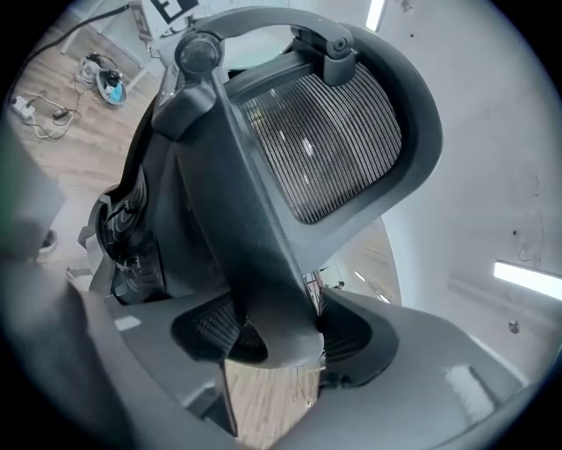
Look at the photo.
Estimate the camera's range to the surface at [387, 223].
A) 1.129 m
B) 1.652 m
B

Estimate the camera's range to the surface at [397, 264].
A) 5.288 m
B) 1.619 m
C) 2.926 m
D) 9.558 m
B

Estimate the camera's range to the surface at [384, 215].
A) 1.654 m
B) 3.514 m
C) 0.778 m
A

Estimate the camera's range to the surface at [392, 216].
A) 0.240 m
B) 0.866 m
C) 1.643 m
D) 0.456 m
C

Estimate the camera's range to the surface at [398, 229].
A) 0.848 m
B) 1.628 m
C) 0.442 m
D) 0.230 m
B

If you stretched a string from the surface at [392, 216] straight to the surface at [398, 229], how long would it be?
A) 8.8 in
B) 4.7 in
A

